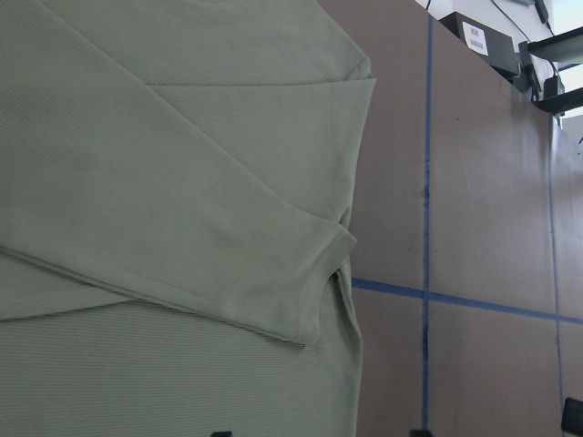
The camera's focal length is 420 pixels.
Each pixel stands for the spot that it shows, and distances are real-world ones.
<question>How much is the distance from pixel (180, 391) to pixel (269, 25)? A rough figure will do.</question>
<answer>approx. 33 cm</answer>
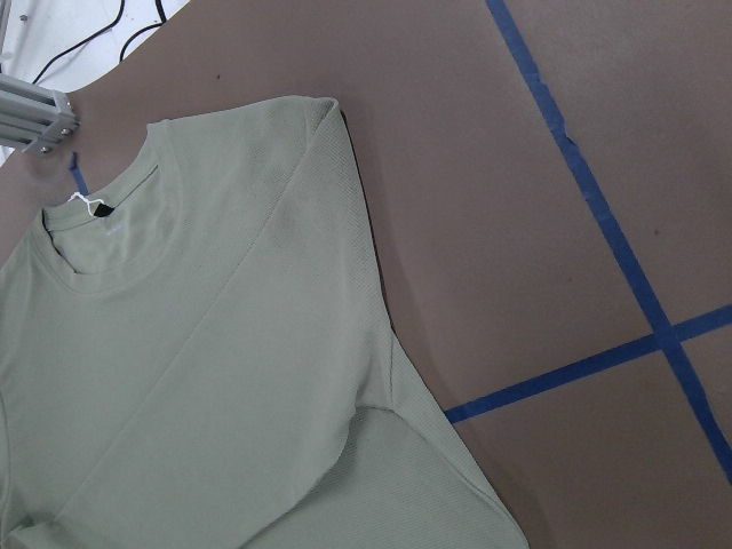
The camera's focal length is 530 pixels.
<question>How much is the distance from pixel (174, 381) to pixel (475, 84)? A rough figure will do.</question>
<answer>approx. 34 cm</answer>
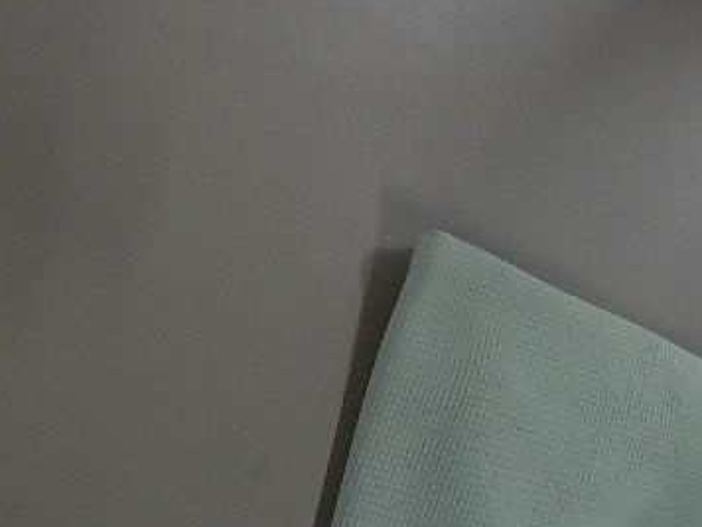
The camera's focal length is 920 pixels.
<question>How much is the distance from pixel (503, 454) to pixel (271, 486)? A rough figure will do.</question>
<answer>approx. 8 cm</answer>
